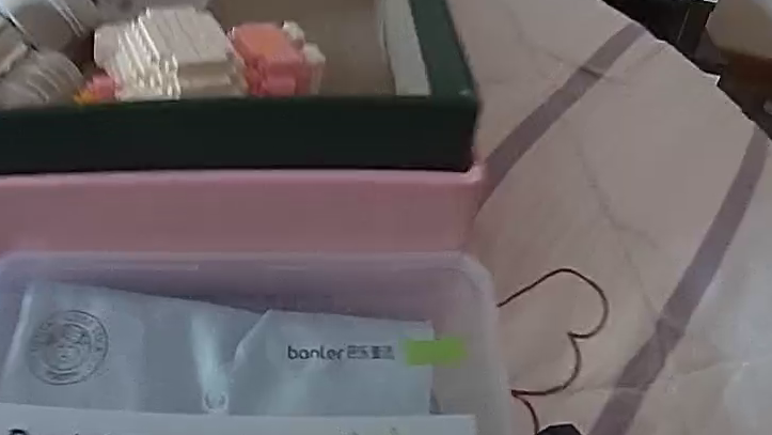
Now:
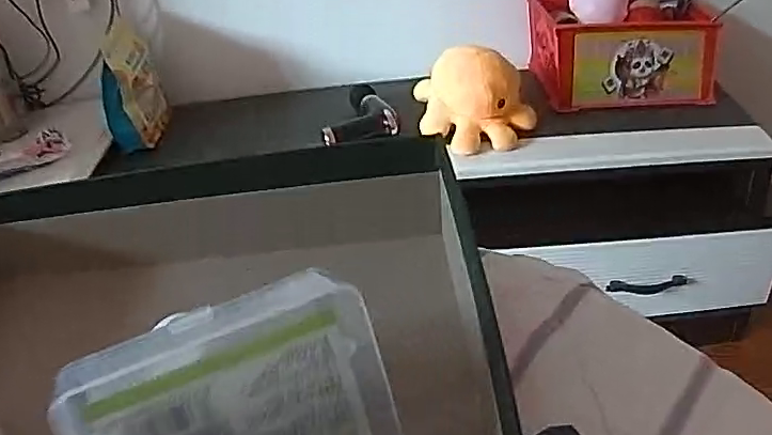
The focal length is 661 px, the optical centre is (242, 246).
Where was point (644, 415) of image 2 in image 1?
[571, 42]
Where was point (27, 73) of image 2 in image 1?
out of view
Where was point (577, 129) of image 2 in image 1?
out of view
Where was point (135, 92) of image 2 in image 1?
out of view
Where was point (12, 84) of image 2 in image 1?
out of view
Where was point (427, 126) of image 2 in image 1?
out of view
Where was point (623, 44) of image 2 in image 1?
out of view
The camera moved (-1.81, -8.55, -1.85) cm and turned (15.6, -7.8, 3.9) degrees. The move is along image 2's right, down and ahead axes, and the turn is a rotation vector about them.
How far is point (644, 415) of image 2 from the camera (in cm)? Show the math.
Match in image 1: (571, 42)
Lens distortion: too large to triangulate
Estimated depth ≈ 20.6 cm
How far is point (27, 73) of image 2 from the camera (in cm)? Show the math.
Match in image 1: out of view, so can't triangulate
Estimated depth ≈ 133.0 cm
